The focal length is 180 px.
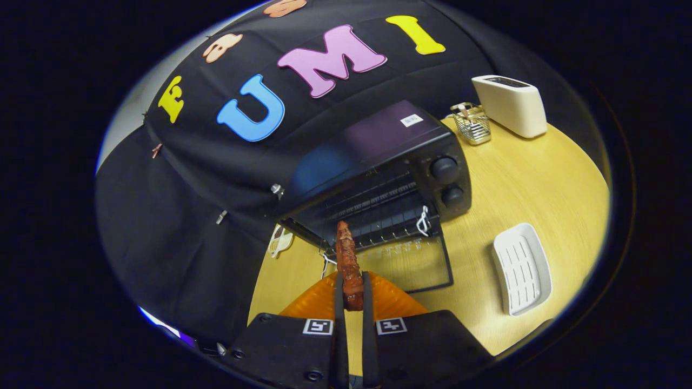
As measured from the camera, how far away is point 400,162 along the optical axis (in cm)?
20.3

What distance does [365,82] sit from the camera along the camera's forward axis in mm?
529

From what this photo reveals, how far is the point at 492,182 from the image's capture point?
0.907 ft

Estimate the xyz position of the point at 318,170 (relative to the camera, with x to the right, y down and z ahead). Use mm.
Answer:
(-58, -64, 313)

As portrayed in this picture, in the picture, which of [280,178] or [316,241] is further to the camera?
[280,178]

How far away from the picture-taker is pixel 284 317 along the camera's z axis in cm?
6.2

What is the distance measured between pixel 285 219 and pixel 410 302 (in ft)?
0.928

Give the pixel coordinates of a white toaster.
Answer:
(511, 104)

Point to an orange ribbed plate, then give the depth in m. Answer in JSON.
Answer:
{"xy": [389, 300], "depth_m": 0.089}

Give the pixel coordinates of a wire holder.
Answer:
(473, 124)

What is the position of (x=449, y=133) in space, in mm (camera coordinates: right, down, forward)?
(115, -92, 170)

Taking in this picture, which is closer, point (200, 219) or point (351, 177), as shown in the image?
point (351, 177)

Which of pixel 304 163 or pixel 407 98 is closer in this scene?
pixel 304 163

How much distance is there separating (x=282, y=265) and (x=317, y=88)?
30.07 inches

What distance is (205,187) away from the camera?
0.755 meters

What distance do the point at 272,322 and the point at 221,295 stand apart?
3.176ft

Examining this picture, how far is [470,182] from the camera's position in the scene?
216 millimetres

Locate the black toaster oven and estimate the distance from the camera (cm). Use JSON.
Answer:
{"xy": [378, 162], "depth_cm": 21.6}

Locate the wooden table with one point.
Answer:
(519, 183)

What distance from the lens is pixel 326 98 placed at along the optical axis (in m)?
0.580

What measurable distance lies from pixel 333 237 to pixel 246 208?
72.0 cm

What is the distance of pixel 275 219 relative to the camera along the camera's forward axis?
1.039 feet

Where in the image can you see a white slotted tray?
(521, 267)
